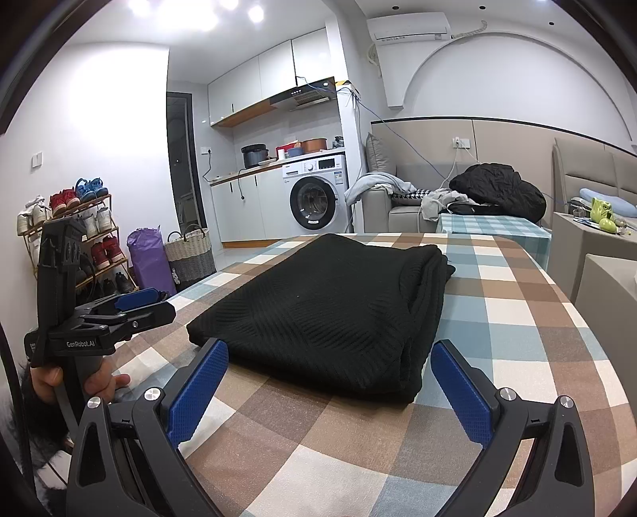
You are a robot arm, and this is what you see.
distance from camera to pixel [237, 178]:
8.7 feet
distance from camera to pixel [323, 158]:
6.9 feet
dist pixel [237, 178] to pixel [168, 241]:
4.3 feet
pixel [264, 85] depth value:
7.2 feet
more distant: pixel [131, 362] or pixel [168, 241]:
pixel [168, 241]
